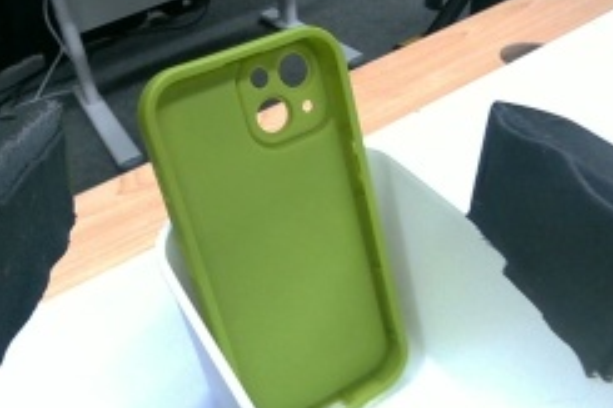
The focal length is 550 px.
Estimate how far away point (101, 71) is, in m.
1.91
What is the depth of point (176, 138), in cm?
18.4
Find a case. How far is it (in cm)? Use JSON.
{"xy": [281, 231], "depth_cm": 20.6}
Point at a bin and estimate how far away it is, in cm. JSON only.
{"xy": [441, 356], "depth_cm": 22.2}
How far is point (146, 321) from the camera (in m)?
0.28
